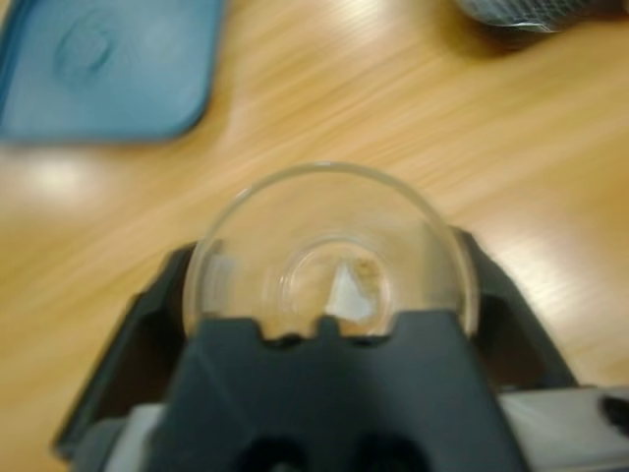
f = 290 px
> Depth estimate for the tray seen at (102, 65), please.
Approx. 236 mm.
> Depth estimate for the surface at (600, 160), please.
Approx. 161 mm.
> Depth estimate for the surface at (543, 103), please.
Approx. 171 mm.
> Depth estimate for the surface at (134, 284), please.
Approx. 212 mm.
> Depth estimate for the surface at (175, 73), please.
Approx. 221 mm.
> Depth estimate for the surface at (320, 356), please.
Approx. 51 mm.
